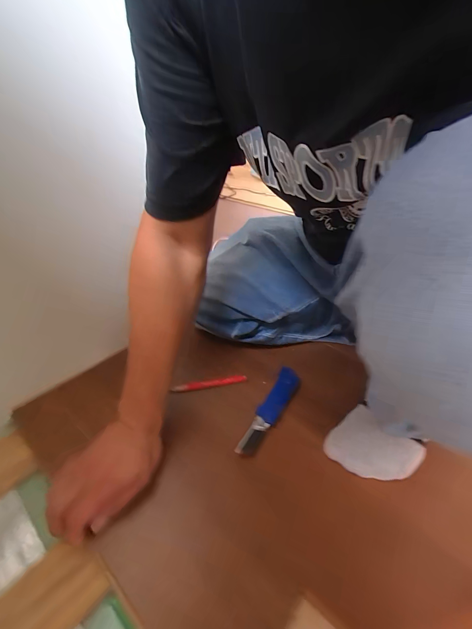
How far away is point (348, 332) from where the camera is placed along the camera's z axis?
598mm

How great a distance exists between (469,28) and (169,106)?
0.723ft

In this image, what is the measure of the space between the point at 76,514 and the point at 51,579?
0.066 metres

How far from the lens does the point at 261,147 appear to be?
0.240 m

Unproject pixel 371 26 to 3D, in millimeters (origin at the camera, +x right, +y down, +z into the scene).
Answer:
(64, -136, 129)

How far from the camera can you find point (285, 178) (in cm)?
22.5

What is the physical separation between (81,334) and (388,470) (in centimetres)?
44.4

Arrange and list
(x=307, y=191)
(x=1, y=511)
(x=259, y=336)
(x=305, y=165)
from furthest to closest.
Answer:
(x=259, y=336) → (x=1, y=511) → (x=307, y=191) → (x=305, y=165)

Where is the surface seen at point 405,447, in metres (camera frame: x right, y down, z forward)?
(0.228, 0.179, 0.369)

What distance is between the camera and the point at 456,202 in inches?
3.19

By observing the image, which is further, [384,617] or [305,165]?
[384,617]

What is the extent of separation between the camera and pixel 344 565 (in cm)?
41.6

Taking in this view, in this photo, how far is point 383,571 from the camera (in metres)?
0.401

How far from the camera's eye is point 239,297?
506 mm

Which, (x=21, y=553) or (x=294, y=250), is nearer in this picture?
(x=21, y=553)

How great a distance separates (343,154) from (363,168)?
0.050ft

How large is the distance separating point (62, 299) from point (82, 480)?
209 mm

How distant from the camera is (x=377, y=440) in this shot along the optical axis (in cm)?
37.0

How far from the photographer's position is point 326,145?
0.160 m

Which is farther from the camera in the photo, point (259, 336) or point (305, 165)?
point (259, 336)

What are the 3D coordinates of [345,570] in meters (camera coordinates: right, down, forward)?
(0.164, 0.385, 0.412)

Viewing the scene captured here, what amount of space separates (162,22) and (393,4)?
178 mm

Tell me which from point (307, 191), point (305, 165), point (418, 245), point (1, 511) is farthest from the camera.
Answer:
point (1, 511)
